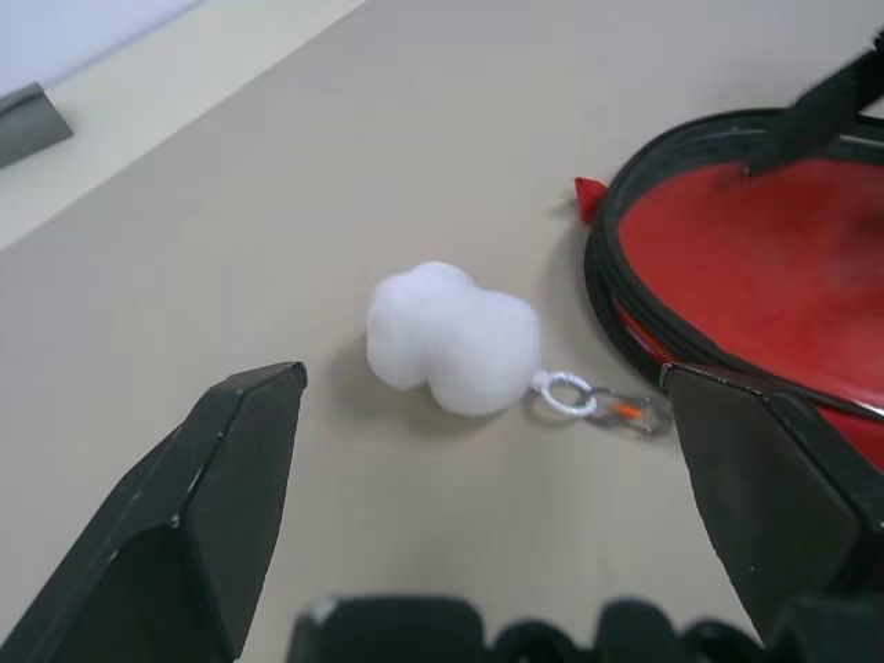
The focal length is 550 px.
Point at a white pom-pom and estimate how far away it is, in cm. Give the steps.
Location: (444, 332)
Opposite edges: (370, 304), (533, 373)
Size in the image = √((533 − 370)² + (373 − 304)²) = 177 px
Real size ≈ 6.5 cm
Depth = focal length × real size ÷ size in the image = 550 × 6.5 ÷ 177 = 20.2 cm
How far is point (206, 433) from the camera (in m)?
0.068
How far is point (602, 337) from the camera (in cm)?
22.7
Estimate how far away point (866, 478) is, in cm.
6.2
